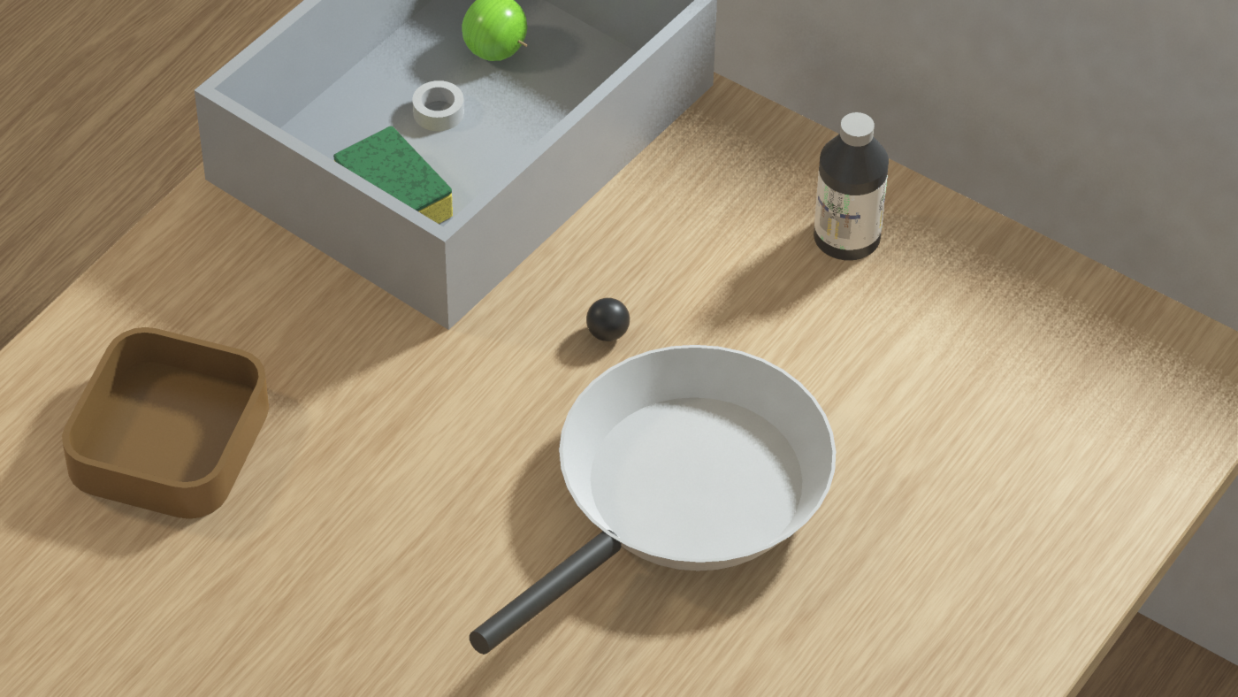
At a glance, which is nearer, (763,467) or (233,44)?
(763,467)

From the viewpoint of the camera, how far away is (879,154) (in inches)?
118.85

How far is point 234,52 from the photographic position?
444.6 cm

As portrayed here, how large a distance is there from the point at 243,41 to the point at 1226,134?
1630 millimetres

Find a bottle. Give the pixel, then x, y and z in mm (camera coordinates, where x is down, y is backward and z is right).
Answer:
(851,191), at (-142, -3021, 210)

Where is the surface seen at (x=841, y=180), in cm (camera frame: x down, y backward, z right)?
(-15.2, -301.5, 20.1)

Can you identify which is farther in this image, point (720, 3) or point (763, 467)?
point (720, 3)

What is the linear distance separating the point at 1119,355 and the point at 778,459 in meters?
0.338

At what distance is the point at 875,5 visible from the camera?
345.8cm

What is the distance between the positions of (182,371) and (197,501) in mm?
166

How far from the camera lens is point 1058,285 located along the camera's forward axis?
121.11 inches

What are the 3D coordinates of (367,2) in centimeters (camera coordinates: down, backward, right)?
(-33.3, -320.7, -24.2)

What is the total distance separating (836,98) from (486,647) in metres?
1.062

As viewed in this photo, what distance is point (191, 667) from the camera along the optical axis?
2792 millimetres

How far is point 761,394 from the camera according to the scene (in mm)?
2962

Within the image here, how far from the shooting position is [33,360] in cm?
300.5

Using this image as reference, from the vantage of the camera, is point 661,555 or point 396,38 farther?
point 396,38

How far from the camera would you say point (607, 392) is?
116.04 inches
